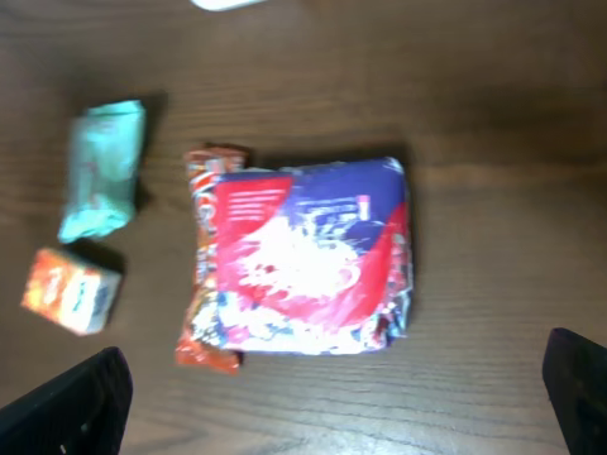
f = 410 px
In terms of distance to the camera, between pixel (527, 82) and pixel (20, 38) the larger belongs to pixel (20, 38).
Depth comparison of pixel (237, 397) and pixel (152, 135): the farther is pixel (152, 135).
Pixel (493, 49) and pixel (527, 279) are 0.169 meters apart.
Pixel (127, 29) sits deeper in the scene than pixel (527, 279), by 0.139 meters.
